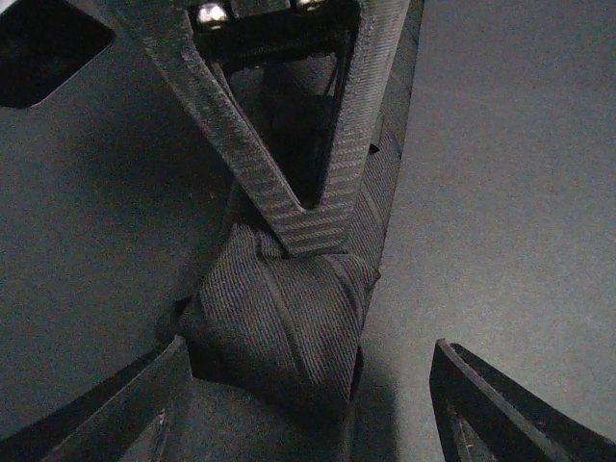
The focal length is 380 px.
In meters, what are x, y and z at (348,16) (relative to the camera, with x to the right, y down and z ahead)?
(0.009, -0.049, 0.084)

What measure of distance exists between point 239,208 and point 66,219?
0.064 m

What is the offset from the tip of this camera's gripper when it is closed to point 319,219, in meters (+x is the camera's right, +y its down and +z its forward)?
(0.002, -0.037, 0.002)

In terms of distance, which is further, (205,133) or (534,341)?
(534,341)

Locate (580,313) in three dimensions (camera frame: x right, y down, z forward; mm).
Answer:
(90, 26, 124)

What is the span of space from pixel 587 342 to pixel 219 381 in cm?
11.6

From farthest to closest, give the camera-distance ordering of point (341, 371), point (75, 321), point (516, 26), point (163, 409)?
1. point (516, 26)
2. point (75, 321)
3. point (341, 371)
4. point (163, 409)

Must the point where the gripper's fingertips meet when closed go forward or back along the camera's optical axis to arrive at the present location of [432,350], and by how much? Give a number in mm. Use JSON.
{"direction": "forward", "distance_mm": 21}

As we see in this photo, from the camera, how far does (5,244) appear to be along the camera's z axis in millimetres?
123

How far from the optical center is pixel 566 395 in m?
0.114

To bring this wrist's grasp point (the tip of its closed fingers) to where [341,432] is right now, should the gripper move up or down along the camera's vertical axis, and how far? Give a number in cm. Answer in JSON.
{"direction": "down", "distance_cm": 2.3}

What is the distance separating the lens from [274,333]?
9.1 cm

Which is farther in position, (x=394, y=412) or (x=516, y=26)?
(x=516, y=26)

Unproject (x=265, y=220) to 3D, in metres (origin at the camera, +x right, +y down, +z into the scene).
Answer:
(-0.012, -0.004, 0.103)

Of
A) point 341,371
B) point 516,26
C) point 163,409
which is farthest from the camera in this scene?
point 516,26

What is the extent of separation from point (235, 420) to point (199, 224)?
6.3cm

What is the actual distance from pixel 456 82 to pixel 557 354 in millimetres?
111

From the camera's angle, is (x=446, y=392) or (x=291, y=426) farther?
(x=291, y=426)

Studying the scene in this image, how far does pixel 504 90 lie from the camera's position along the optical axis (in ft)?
0.519

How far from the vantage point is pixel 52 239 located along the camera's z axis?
0.410 ft

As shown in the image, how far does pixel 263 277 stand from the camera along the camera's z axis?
96 mm

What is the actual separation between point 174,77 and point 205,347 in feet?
0.207

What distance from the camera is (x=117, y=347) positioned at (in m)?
0.113

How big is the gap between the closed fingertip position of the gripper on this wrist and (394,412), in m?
0.034

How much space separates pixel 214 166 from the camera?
138 millimetres

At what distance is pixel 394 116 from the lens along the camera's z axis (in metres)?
0.138

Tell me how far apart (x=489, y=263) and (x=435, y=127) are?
5.7 centimetres
